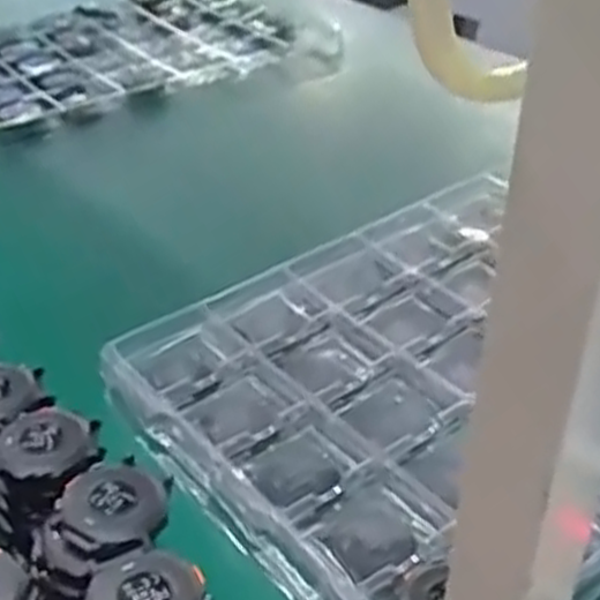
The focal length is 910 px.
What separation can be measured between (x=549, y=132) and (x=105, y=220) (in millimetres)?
1005

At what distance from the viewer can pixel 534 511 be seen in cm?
25.8

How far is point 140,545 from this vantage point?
1.293ft

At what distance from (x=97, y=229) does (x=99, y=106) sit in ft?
0.81

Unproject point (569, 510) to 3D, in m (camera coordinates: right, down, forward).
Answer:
(0.078, 0.061, 0.267)

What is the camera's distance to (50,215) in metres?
1.12

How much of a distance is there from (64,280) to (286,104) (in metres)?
0.42

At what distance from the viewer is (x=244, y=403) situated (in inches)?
22.65

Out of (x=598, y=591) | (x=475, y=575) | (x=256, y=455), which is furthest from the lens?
(x=256, y=455)

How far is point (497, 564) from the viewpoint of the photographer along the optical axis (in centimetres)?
27.7

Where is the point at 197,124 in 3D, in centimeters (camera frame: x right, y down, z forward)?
(-11.6, -19.8, 103.7)

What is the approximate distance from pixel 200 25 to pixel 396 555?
814 mm

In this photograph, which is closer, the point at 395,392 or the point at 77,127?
the point at 395,392

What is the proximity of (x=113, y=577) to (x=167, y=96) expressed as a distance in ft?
2.21

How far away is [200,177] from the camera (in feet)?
3.82

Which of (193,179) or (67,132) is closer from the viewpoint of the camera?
(67,132)

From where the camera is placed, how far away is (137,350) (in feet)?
1.95

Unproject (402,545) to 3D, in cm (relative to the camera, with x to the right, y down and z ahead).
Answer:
(5.3, 12.7, 46.9)

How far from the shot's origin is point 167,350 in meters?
0.60

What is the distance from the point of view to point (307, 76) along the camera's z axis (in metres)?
1.06

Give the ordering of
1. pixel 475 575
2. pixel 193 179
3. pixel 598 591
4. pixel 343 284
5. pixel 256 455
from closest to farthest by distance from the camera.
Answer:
1. pixel 475 575
2. pixel 598 591
3. pixel 256 455
4. pixel 343 284
5. pixel 193 179

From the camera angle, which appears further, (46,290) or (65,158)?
(46,290)

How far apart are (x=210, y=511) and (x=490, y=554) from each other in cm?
25.3
